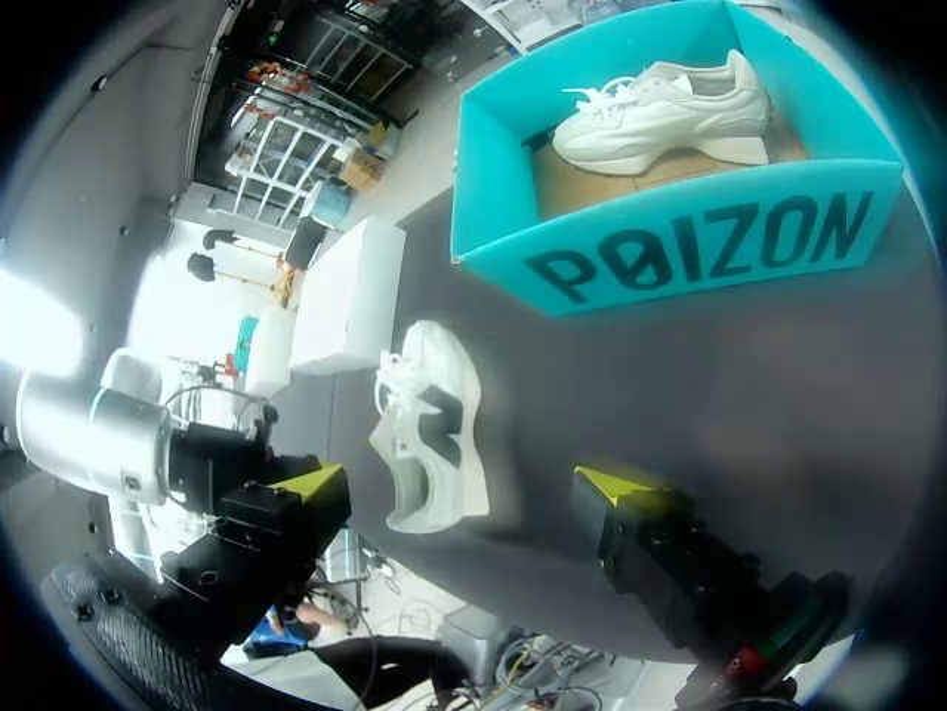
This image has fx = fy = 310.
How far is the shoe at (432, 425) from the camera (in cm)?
39.1
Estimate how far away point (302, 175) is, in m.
3.054
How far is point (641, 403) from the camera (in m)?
0.264
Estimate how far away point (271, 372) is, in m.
1.057
